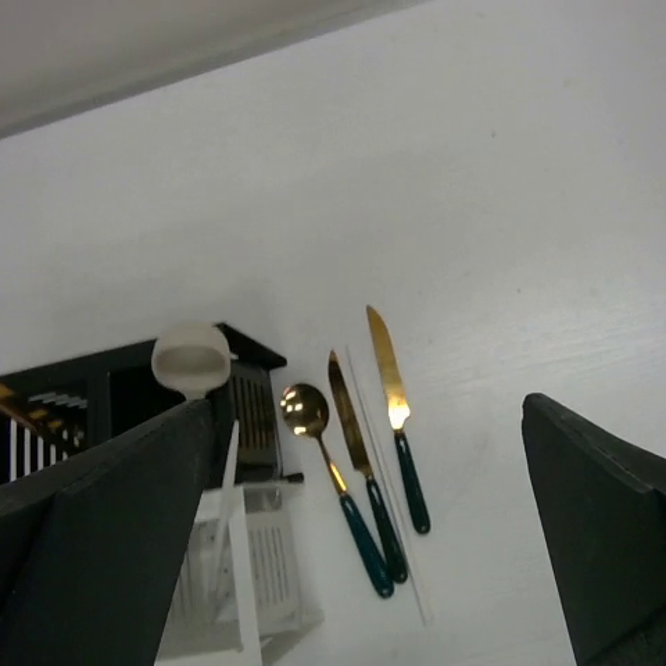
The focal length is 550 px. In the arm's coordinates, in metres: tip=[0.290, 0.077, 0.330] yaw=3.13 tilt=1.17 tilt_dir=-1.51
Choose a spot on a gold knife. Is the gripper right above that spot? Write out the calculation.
Gold knife: pixel (397, 401)
Spot straight below the gripper: (447, 470)
Offset right in the image ≈ -0.040 m
Offset up in the image ≈ 0.057 m
Image right, in the arm's axes = (cos(yaw), sin(yaw)) = (cos(3.13), sin(3.13)) = (-1.000, 0.012)
Image up, in the arm's axes = (-sin(yaw), cos(yaw)) = (-0.012, -1.000)
Move = offset right * image right + offset up * image up = -0.040 * (-1.000, 0.012) + 0.057 * (-0.012, -1.000) = (0.039, -0.057) m
Goal = tip + move = (0.290, 0.077) + (0.039, -0.057) = (0.329, 0.020) m
Length of the move = sqrt(0.039^2 + (-0.057)^2) = 0.069 m
Lined up (within 0.02 m)? 0.069 >= 0.02, so no
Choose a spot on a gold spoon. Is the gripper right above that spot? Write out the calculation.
Gold spoon: pixel (304, 405)
Spot straight below the gripper: (447, 470)
Offset right in the image ≈ -0.116 m
Offset up in the image ≈ 0.054 m
Image right, in the arm's axes = (cos(yaw), sin(yaw)) = (cos(3.13), sin(3.13)) = (-1.000, 0.012)
Image up, in the arm's axes = (-sin(yaw), cos(yaw)) = (-0.012, -1.000)
Move = offset right * image right + offset up * image up = -0.116 * (-1.000, 0.012) + 0.054 * (-0.012, -1.000) = (0.115, -0.055) m
Goal = tip + move = (0.290, 0.077) + (0.115, -0.055) = (0.405, 0.022) m
Length of the move = sqrt(0.115^2 + (-0.055)^2) = 0.127 m
Lined up (within 0.02 m)? 0.127 >= 0.02, so no
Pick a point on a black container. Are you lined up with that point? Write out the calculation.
Black container: pixel (107, 391)
Spot straight below the gripper: (447, 470)
Offset right in the image ≈ -0.215 m
Offset up in the image ≈ 0.048 m
Image right, in the arm's axes = (cos(yaw), sin(yaw)) = (cos(3.13), sin(3.13)) = (-1.000, 0.012)
Image up, in the arm's axes = (-sin(yaw), cos(yaw)) = (-0.012, -1.000)
Move = offset right * image right + offset up * image up = -0.215 * (-1.000, 0.012) + 0.048 * (-0.012, -1.000) = (0.214, -0.051) m
Goal = tip + move = (0.290, 0.077) + (0.214, -0.051) = (0.504, 0.026) m
Length of the move = sqrt(0.214^2 + (-0.051)^2) = 0.220 m
Lined up (within 0.02 m)? 0.220 >= 0.02, so no
